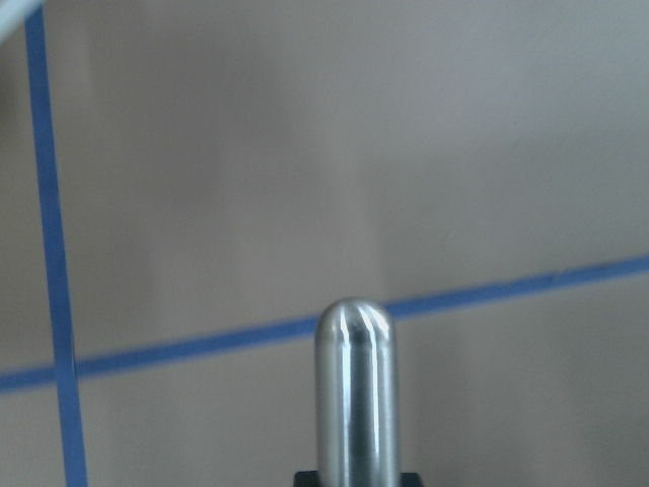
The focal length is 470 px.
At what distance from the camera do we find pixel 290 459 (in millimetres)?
284

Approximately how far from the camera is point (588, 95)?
347 mm

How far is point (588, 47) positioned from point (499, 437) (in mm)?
292

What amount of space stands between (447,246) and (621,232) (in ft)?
0.416

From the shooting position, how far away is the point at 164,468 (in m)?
0.275

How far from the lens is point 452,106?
0.332 m

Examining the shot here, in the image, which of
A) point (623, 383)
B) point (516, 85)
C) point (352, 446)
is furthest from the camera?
point (516, 85)

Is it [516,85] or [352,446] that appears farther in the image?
[516,85]

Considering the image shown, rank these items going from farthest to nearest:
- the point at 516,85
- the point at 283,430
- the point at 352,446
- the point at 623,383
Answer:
the point at 516,85
the point at 623,383
the point at 283,430
the point at 352,446

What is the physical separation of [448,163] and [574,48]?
140 mm

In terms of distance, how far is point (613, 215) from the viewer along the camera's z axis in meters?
0.334

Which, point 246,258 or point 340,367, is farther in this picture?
point 246,258

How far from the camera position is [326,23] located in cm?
32.8

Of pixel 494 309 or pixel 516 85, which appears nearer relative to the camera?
pixel 494 309

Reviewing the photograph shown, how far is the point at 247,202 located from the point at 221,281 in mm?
54

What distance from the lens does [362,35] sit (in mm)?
331

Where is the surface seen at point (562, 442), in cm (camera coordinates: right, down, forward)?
(15.2, 12.6, 30.1)

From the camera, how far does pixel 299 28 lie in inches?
12.74

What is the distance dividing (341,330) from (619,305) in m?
0.279

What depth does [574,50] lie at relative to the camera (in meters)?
0.353

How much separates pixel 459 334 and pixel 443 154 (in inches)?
4.83

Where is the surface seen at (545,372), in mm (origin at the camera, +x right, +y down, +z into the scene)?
(145, 83, 310)

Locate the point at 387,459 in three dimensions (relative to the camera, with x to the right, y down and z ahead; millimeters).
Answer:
(16, 54, 120)
